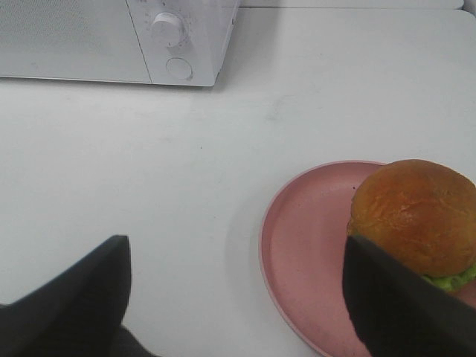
Q1. I need to line up with the burger at x=414, y=216. How far sideways, in m? Use signs: + is left.
A1. -0.14

Q2. Do you know how far the fingertips are from the pink plate at x=301, y=253, in m?
A2. 0.26

Q3. How far forward until the jaws are level with the burger at x=414, y=216, in m?
A3. 0.15

